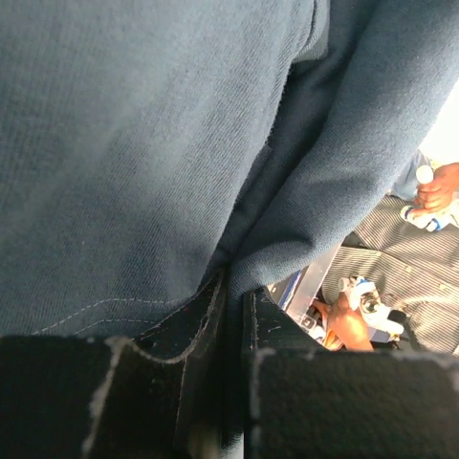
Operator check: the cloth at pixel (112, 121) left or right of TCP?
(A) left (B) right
(A)
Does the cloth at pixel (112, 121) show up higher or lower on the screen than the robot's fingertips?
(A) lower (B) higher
(B)
